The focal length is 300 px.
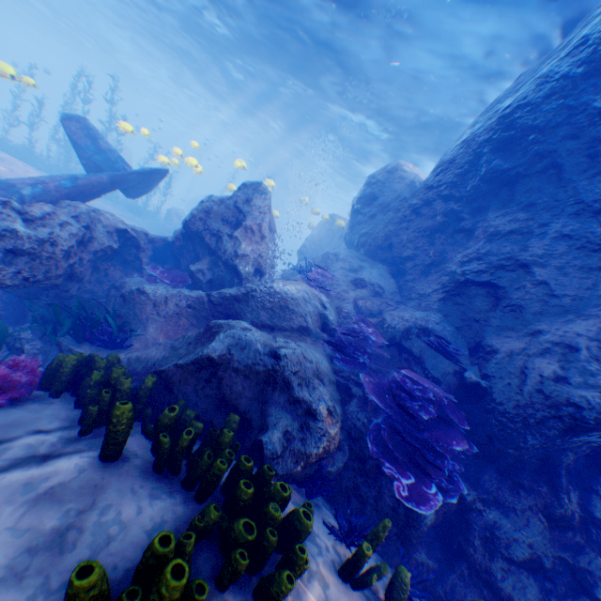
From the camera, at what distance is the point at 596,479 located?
4344 mm

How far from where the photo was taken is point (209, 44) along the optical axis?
2003 cm

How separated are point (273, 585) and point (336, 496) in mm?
2758

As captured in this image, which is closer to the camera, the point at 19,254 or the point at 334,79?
the point at 19,254

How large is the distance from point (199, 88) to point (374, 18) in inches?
1010

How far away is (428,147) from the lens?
60.4ft

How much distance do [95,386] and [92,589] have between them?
2319 millimetres

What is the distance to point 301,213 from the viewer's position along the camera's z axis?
41781 mm

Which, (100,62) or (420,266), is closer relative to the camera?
(420,266)

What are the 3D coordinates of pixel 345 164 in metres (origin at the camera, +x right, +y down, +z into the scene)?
(4.47, -13.59, 30.09)

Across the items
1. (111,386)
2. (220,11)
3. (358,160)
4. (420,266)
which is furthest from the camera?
(358,160)

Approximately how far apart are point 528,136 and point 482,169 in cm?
106

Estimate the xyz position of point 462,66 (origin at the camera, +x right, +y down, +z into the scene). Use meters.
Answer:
(6.08, -8.79, 11.27)

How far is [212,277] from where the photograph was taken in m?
8.00

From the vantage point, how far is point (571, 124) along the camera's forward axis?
5.99 m

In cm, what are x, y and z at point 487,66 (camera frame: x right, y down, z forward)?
(668, -836, 1072)

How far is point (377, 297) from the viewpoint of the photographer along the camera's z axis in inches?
360

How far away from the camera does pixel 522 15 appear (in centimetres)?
853

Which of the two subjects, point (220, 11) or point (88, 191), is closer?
point (88, 191)

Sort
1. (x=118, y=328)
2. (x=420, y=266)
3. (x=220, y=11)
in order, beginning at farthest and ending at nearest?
(x=220, y=11)
(x=420, y=266)
(x=118, y=328)

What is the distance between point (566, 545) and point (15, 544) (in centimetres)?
611

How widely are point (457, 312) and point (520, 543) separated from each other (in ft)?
13.5

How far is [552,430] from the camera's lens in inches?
157
